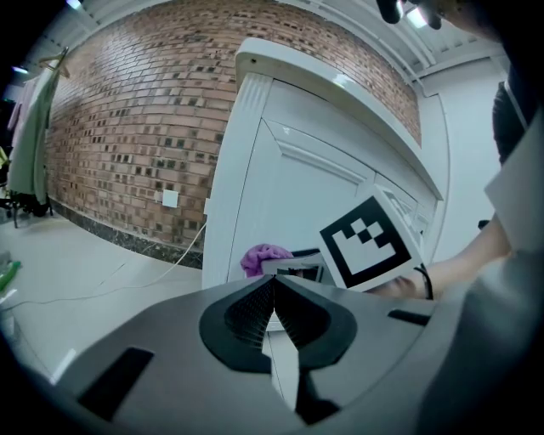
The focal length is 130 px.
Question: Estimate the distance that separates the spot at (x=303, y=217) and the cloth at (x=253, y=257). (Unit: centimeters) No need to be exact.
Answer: roughly 12 centimeters

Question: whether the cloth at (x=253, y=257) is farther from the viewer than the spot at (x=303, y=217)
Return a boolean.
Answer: false

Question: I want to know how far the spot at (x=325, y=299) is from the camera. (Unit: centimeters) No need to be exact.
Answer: roughly 6 centimeters

